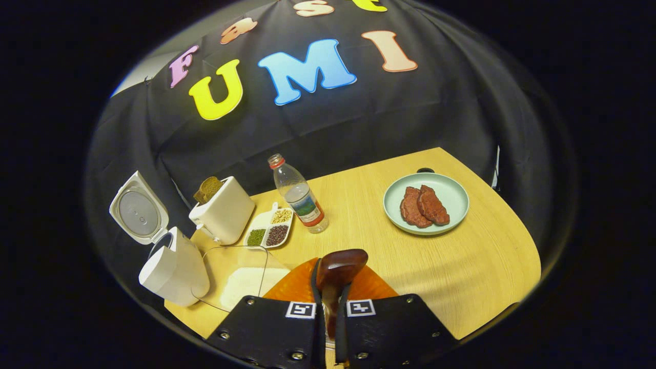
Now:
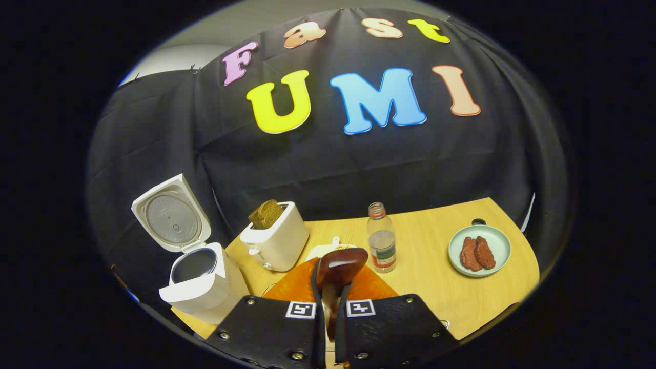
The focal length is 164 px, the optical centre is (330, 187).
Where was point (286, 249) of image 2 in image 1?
[229, 220]
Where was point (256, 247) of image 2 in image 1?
[201, 222]
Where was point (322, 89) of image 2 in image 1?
[254, 72]
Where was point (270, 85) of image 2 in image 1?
[208, 78]
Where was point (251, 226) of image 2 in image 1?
[197, 205]
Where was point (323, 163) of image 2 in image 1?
[261, 137]
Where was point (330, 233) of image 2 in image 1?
[272, 201]
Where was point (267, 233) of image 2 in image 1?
[206, 206]
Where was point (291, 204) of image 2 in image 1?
[230, 178]
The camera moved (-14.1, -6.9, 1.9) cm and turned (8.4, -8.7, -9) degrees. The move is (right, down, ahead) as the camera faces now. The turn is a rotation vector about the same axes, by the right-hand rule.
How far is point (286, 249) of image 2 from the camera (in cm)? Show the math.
Same point in image 1: (229, 220)
Lens distortion: too large to triangulate
Depth by eye ≈ 44.8 cm
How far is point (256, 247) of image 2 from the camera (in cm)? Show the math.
Same point in image 1: (201, 222)
Lens distortion: too large to triangulate
Depth by eye ≈ 38.6 cm
